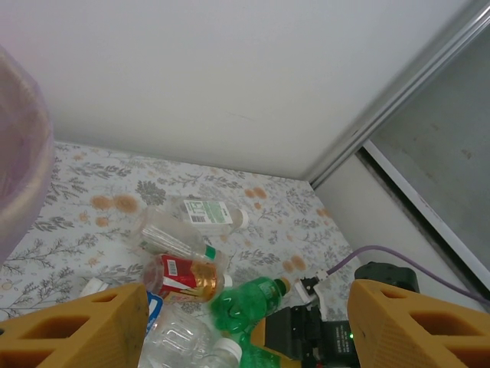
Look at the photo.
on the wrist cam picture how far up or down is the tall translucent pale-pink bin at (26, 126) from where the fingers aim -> 3.6 cm up
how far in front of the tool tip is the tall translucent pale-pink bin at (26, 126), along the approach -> 6.9 cm
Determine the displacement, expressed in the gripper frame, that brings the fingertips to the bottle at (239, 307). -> 0.8 cm to the left, 27.5 cm down and 24.8 cm forward
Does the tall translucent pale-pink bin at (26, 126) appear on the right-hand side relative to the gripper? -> no
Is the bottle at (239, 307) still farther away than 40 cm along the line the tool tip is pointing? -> no
